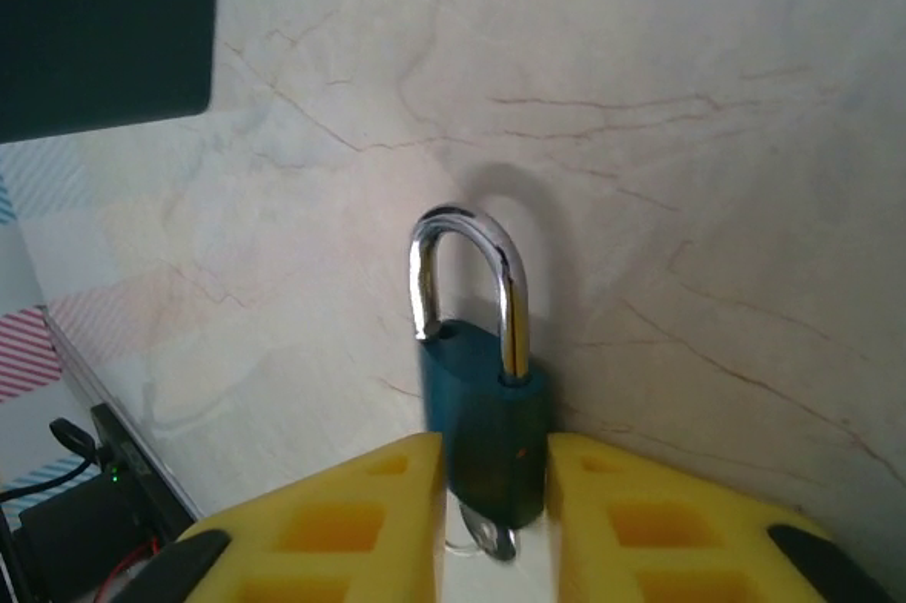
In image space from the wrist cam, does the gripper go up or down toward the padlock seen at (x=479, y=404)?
up

